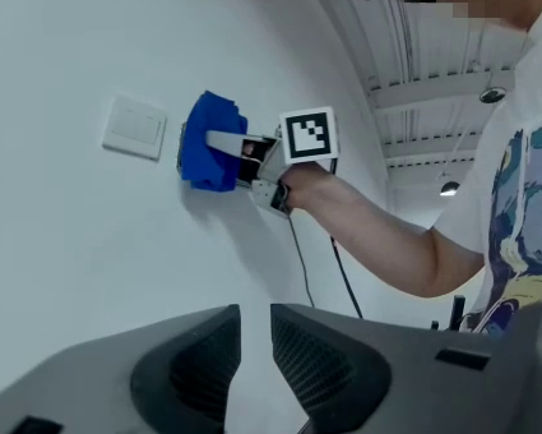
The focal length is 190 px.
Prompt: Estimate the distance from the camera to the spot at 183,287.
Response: 30.4 cm.

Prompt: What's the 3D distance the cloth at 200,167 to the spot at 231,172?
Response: 5.2 cm.

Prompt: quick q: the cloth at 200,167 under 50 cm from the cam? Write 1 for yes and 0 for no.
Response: 1

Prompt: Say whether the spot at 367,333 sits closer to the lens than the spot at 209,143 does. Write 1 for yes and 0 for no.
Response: 1

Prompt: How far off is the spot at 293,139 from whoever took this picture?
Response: 23.0 cm.

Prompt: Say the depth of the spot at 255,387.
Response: 43.1 cm.

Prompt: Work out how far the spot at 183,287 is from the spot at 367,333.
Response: 31.3 cm.

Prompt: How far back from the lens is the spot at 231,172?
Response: 30.9 cm.

